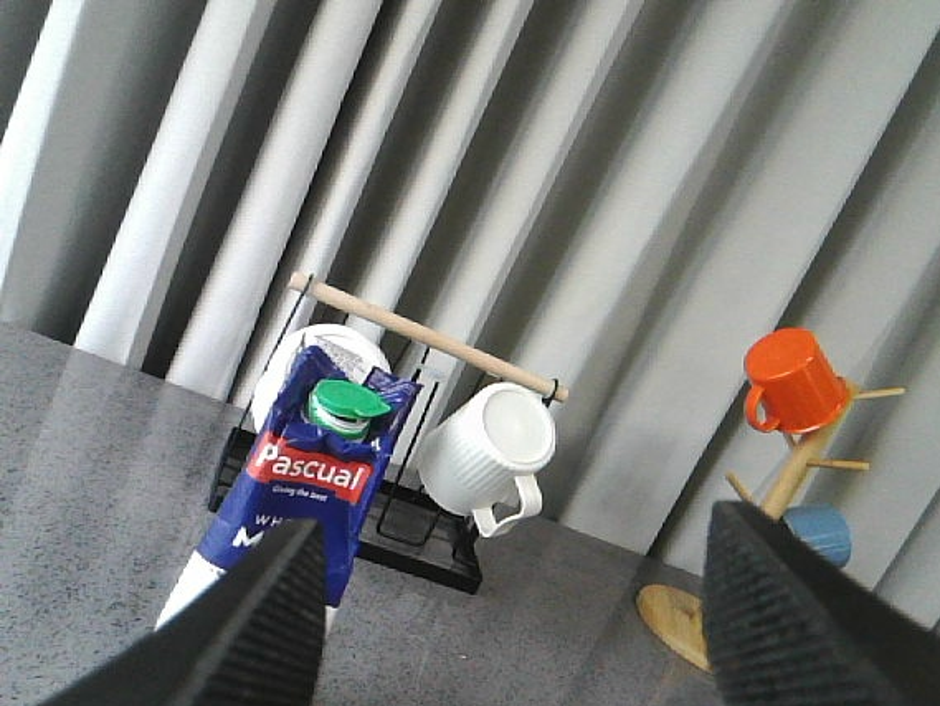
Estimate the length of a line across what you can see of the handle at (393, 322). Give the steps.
Actual size: about 23.8 cm
Edge pixels: (291, 279), (567, 396)
Size in the image = sqrt((567 - 291)^2 + (396 - 279)^2) = 300 px
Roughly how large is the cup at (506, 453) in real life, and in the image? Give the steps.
Actual size: about 11.4 cm
Edge pixels: (441, 507), (550, 418)
Size in the image = sqrt((550 - 441)^2 + (507 - 418)^2) = 141 px
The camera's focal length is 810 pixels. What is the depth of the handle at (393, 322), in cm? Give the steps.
Depth = focal length * actual size / size in the image = 810 * 23.8 / 300 = 64.3 cm
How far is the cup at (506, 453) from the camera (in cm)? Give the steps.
Depth = focal length * actual size / size in the image = 810 * 11.4 / 141 = 65.5 cm
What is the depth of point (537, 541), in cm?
81.5
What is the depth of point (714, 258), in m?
0.824
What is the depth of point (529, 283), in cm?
84.8
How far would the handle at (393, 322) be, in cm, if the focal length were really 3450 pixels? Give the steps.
Depth = focal length * actual size / size in the image = 3450 * 23.8 / 300 = 273.7 cm
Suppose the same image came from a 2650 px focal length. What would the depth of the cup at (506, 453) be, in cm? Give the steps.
Depth = focal length * actual size / size in the image = 2650 * 11.4 / 141 = 214.3 cm
